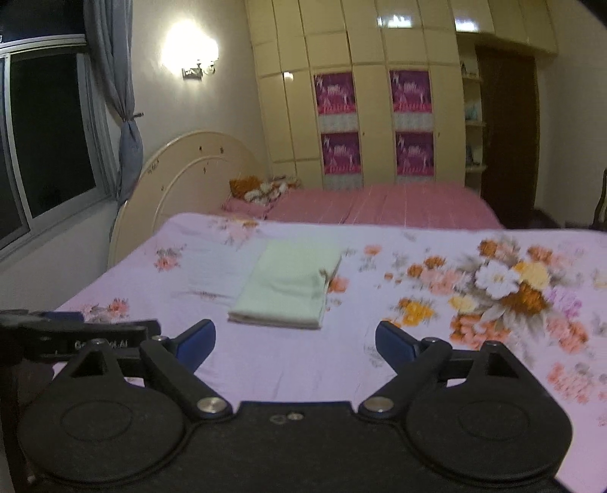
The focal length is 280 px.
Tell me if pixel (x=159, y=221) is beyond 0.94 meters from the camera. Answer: Yes.
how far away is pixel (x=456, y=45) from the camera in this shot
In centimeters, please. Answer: Roughly 187.0 centimeters from the viewpoint.
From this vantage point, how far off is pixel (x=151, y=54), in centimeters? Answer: Depth: 126.5 centimeters.
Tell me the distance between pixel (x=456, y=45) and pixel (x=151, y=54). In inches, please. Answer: Best guess: 106.9 inches.
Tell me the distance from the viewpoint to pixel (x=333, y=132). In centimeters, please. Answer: Looks like 270.1 centimeters.
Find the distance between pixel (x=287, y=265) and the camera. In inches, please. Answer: It's 28.7 inches away.
